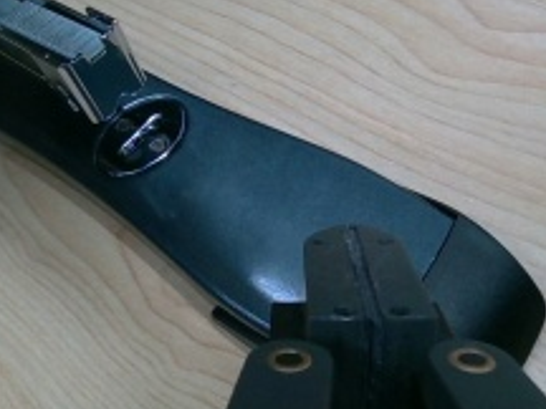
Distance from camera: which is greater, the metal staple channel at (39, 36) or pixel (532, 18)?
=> pixel (532, 18)
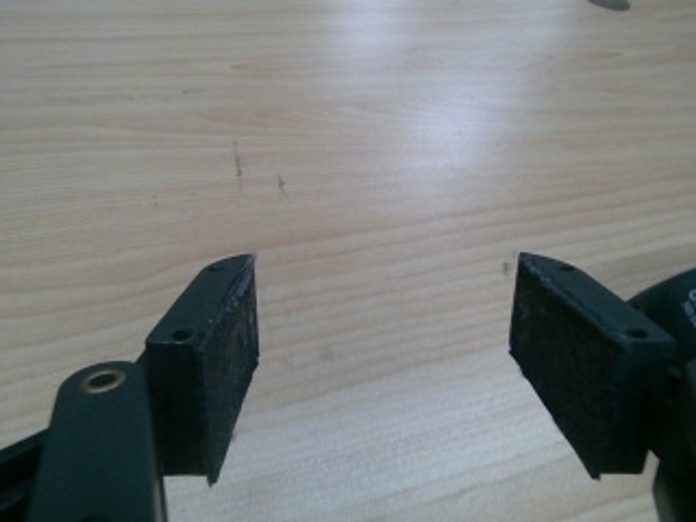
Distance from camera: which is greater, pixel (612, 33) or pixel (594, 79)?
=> pixel (612, 33)
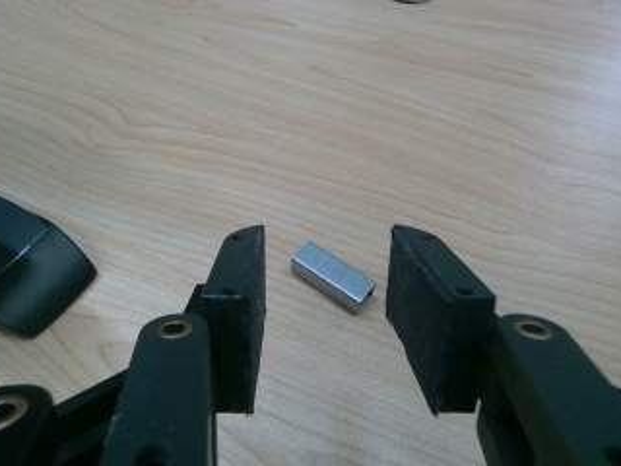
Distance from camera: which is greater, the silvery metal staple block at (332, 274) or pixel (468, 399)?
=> silvery metal staple block at (332, 274)
